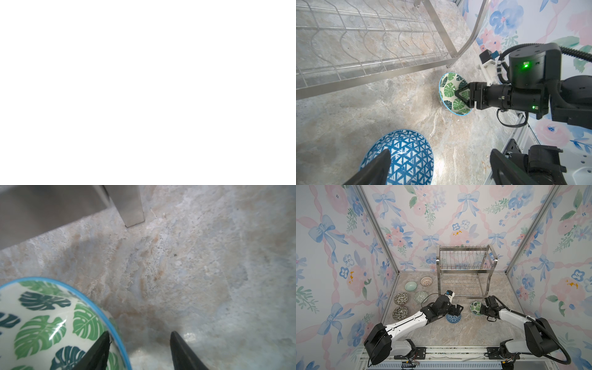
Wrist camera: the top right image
farther from camera (the point at x=529, y=155 vs the blue-triangle bowl at pixel x=408, y=152) = The point at x=529, y=155
lens-to-point at x=540, y=82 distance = 18.9 centimeters
closer to viewer the point at x=416, y=100 vs the point at x=491, y=18 = The point at x=416, y=100
the point at x=501, y=35 distance from viewpoint = 54.4 centimeters
camera-to-point at x=480, y=57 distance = 28.8 centimeters
the blue-triangle bowl at pixel x=408, y=152 to the point at x=540, y=82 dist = 28.7 centimeters
distance from camera to the point at x=562, y=120 = 18.3 centimeters
